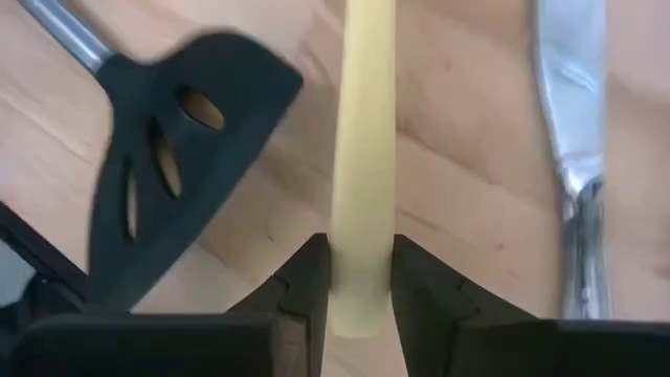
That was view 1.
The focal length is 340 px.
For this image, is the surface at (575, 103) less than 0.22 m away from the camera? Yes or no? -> yes
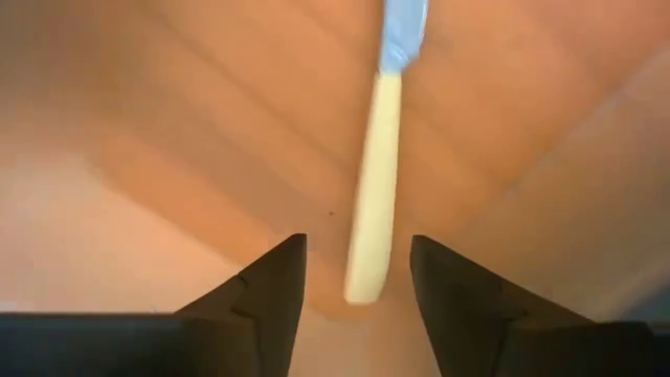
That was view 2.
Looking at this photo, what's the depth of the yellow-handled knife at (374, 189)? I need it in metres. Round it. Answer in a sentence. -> The distance between the camera and the yellow-handled knife at (374, 189) comes out to 0.16 m.
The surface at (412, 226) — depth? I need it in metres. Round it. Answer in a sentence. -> In this image, the depth of the surface at (412, 226) is roughly 0.17 m.
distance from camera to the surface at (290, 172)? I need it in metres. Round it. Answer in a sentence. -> The range from the camera to the surface at (290, 172) is 0.17 m.
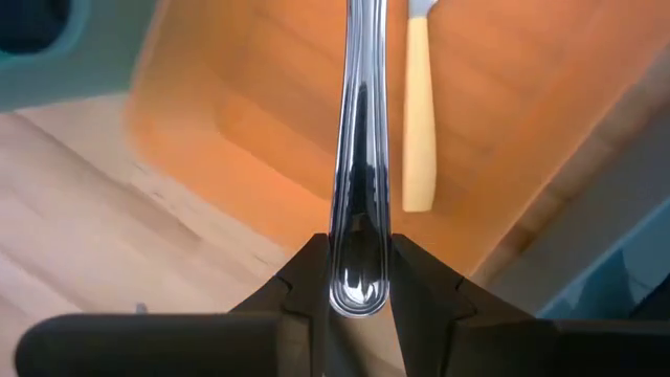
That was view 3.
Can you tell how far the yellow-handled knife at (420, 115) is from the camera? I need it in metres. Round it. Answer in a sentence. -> The yellow-handled knife at (420, 115) lies at roughly 0.20 m from the camera.
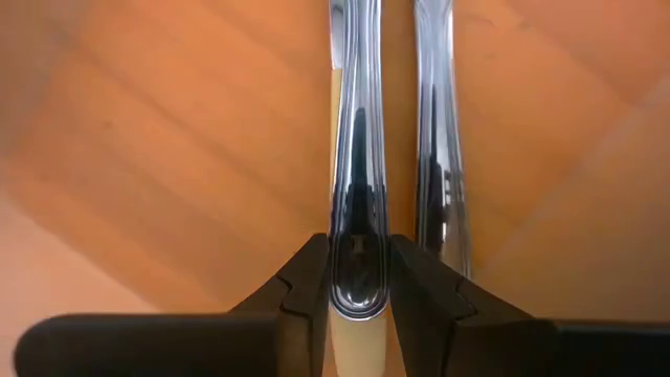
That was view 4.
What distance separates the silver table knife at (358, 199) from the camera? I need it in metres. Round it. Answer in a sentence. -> The camera is separated from the silver table knife at (358, 199) by 0.11 m.
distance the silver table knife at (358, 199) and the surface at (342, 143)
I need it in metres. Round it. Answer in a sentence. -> In the real scene, the silver table knife at (358, 199) and the surface at (342, 143) are separated by 0.02 m, point to point.
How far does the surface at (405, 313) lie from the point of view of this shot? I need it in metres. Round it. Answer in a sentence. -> The estimated depth of the surface at (405, 313) from the camera is 0.09 m.
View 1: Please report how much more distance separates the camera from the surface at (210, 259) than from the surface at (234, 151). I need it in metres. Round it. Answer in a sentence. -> From the camera, the surface at (210, 259) is more distant than the surface at (234, 151) by 0.05 m.
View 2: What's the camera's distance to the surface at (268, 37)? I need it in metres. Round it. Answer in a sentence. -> The surface at (268, 37) appears at a camera distance of 0.14 m.
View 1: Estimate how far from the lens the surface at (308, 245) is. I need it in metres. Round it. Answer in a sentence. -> The surface at (308, 245) is at a depth of 0.09 m.
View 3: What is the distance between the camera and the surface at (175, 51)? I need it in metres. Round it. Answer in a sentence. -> Along the camera's viewing axis, the surface at (175, 51) is 0.23 m out.
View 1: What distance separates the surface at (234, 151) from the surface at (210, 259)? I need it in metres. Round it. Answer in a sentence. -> The 3D distance between the surface at (234, 151) and the surface at (210, 259) comes to 0.08 m.
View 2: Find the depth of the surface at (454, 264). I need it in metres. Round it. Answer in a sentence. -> The surface at (454, 264) has a depth from the camera of 0.08 m.
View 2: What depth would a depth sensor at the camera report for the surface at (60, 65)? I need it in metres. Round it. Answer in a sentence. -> The surface at (60, 65) has a depth from the camera of 0.15 m.
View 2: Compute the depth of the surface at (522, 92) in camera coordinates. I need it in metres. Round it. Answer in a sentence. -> The camera sees the surface at (522, 92) at a depth of 0.14 m.
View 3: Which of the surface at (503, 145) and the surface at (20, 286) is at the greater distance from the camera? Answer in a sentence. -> Checking the surface at (503, 145) against the surface at (20, 286), the farther from the camera turns out to be the surface at (20, 286).
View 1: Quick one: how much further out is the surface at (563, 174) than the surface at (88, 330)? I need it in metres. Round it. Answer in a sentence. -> The extra depth of the surface at (563, 174) over the surface at (88, 330) is 0.09 m.
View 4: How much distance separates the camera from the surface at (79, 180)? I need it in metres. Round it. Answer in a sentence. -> Looking through the camera, the surface at (79, 180) is about 0.13 m away.
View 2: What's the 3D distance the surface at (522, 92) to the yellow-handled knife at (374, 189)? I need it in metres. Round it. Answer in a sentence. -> The direct distance between the surface at (522, 92) and the yellow-handled knife at (374, 189) works out to 0.08 m.
